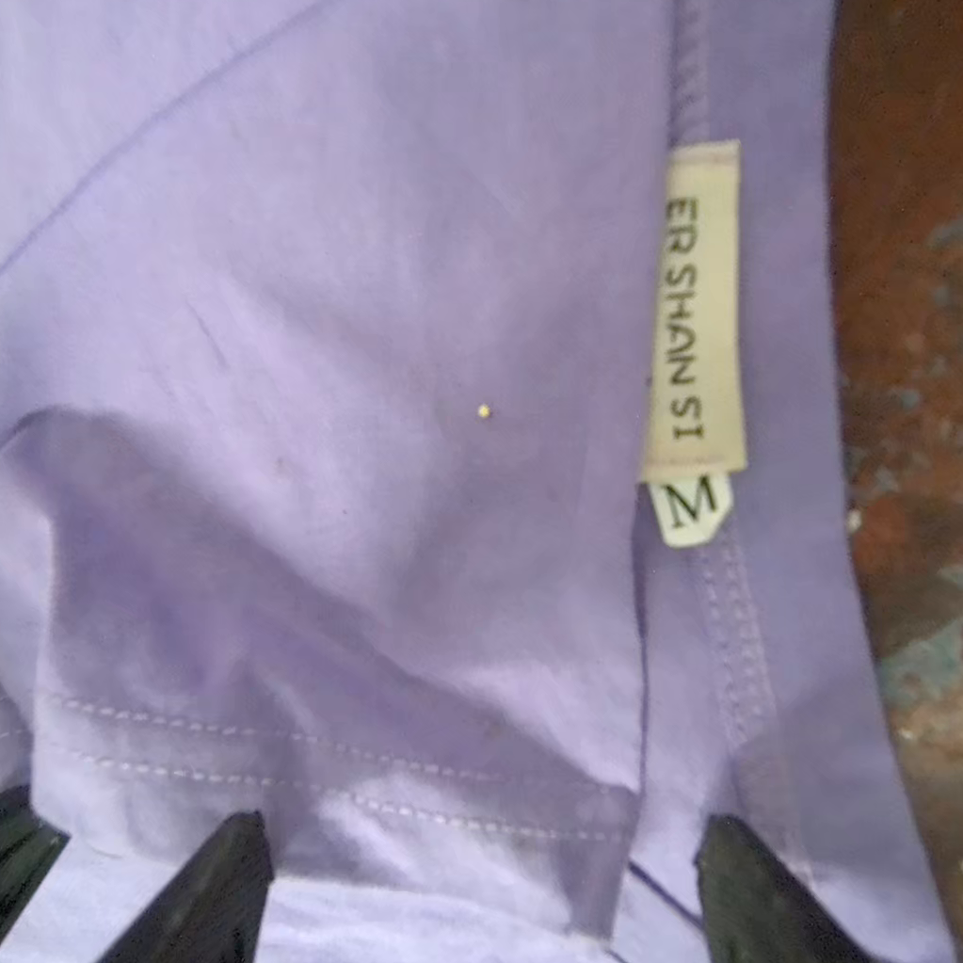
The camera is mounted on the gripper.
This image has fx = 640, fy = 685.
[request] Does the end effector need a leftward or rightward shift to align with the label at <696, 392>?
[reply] Right
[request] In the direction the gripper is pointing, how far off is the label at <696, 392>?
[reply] About 1.7 centimetres
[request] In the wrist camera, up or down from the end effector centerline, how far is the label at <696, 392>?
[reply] Up 5.9 centimetres
